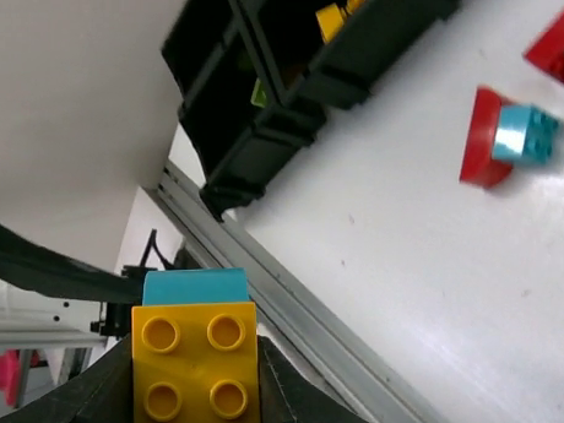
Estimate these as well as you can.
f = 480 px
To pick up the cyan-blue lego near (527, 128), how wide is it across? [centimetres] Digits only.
3.4
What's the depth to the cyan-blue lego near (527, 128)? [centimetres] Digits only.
29.0
